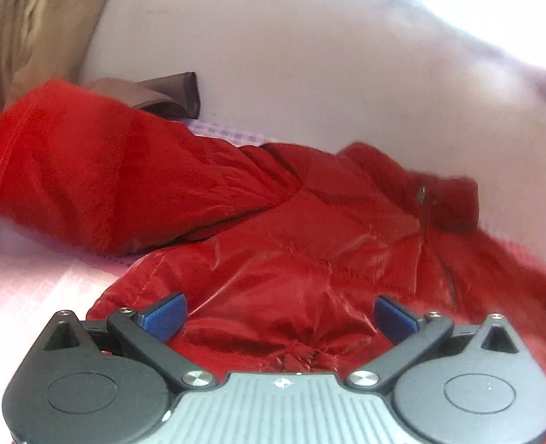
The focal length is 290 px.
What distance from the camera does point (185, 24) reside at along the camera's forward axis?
0.458 meters

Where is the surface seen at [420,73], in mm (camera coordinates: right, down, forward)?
(259, -268, 415)

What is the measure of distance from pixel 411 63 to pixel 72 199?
528mm

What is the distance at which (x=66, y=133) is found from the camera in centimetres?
17.9

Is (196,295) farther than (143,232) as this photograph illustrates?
No

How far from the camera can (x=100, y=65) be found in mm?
521

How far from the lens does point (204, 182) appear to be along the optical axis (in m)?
0.233

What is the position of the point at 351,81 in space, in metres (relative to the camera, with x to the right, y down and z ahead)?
(0.137, -0.248, 0.452)

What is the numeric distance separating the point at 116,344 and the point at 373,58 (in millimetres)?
527

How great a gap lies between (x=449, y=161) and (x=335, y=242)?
0.390m

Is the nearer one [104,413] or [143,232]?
[104,413]

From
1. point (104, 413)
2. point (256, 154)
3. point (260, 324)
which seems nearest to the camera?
point (104, 413)

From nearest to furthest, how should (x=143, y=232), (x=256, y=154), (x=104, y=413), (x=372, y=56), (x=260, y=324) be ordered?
1. (x=104, y=413)
2. (x=260, y=324)
3. (x=143, y=232)
4. (x=256, y=154)
5. (x=372, y=56)

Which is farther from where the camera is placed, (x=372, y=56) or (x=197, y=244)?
(x=372, y=56)

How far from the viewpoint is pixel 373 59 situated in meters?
0.426

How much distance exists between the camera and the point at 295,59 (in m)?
0.455

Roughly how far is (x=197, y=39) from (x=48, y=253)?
483 mm

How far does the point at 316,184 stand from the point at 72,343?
10.99 inches

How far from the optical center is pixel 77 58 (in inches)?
19.13

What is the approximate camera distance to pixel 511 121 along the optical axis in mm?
397

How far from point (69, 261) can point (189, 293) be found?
10.4 centimetres

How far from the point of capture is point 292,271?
7.49 inches

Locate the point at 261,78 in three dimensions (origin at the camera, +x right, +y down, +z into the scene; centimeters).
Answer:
(-2.1, -26.3, 48.0)
